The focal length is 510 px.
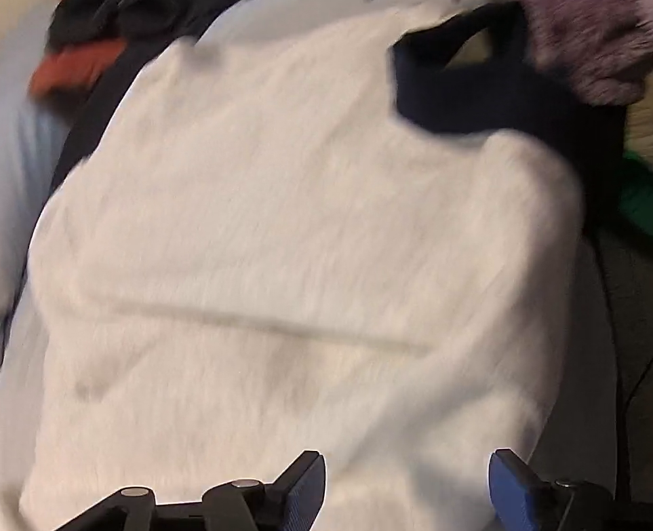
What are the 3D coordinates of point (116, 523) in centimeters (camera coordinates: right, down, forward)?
(-4.3, 4.7, 8.3)

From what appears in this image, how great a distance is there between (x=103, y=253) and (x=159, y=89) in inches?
7.10

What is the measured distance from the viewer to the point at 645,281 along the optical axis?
2.255ft

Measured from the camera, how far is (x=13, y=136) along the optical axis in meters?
0.820

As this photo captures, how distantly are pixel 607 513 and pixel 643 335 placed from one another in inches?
28.48

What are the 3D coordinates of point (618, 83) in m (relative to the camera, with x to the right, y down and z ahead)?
(0.228, -0.158, 0.346)

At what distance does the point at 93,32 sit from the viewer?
807 millimetres

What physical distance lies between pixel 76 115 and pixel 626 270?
1.013m

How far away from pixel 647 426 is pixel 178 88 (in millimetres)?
746

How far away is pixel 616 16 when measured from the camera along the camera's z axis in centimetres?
30.8

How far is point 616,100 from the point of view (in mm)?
351

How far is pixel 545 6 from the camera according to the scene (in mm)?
335

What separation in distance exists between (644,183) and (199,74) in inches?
27.36

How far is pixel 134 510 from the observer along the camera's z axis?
3.24 inches

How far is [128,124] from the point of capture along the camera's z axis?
0.523m

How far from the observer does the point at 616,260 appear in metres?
0.731

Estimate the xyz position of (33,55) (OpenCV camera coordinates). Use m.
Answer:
(-0.684, -0.496, 0.947)

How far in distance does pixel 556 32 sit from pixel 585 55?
0.096 ft
